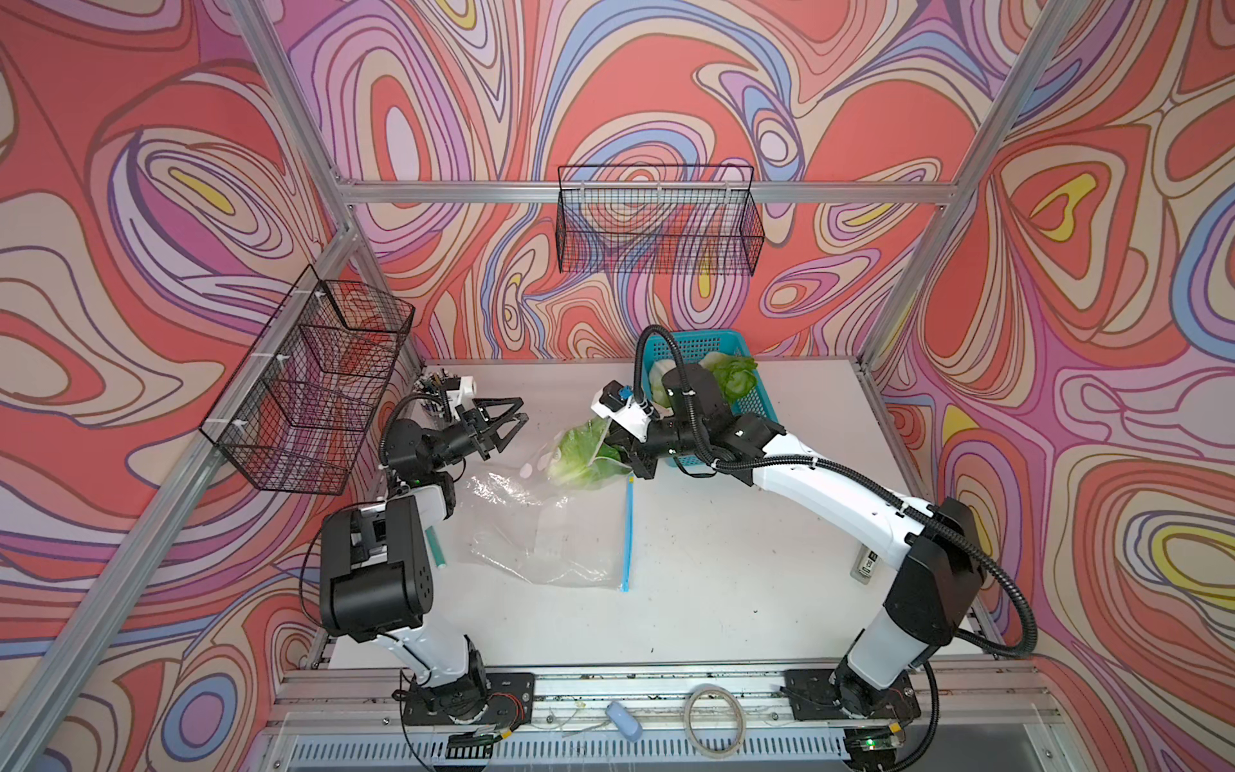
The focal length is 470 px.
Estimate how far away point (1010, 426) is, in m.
0.81
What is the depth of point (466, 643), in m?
0.67
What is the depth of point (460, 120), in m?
0.84
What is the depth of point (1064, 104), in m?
0.71
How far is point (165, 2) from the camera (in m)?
0.58
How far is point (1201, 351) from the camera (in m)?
0.54
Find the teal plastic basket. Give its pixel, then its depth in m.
(758, 402), 1.031 m
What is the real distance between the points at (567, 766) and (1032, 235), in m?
1.10
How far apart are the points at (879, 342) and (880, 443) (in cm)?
28.2
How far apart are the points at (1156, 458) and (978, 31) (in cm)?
68.2
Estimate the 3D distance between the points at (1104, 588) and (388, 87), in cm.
132.6
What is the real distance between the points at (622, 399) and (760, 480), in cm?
20.7
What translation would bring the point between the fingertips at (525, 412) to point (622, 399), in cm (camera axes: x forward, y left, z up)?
-16.7, -16.6, 2.0
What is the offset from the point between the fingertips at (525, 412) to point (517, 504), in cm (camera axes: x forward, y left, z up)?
14.7, 4.6, -18.7
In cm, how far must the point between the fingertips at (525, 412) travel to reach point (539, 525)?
25.3
